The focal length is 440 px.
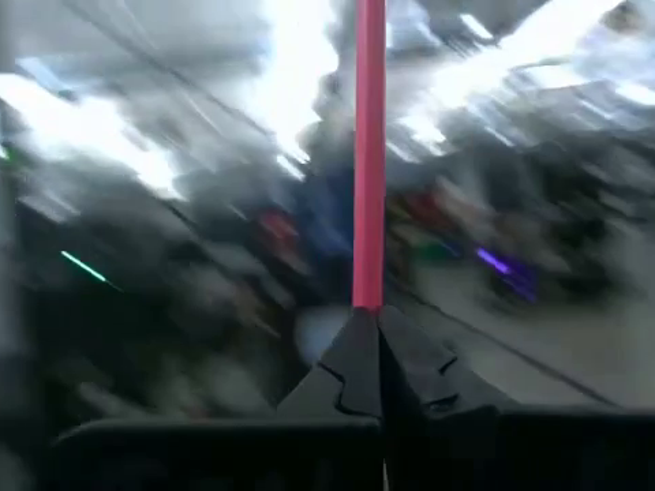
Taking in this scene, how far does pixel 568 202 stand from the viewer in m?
3.024

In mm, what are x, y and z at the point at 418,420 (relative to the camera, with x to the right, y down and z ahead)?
(13, 26, 65)

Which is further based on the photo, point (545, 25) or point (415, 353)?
point (545, 25)

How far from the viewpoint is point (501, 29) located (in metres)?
3.051

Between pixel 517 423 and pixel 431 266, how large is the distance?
310.4 centimetres

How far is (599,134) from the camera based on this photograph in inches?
118.49

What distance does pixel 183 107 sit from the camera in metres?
2.857

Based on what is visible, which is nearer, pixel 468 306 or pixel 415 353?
pixel 415 353

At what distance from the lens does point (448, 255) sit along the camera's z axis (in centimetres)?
306.2

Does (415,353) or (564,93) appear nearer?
(415,353)

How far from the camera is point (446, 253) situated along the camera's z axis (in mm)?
3064

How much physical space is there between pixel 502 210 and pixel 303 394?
10.617 feet

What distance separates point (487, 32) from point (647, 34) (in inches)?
41.06

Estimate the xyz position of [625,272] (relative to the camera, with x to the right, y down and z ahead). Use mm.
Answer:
(1976, 177, 2934)

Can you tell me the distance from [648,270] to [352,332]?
3529 millimetres

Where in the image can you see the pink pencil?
(367,295)

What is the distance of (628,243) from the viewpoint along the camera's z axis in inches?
116.35

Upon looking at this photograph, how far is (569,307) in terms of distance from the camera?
2.950 m
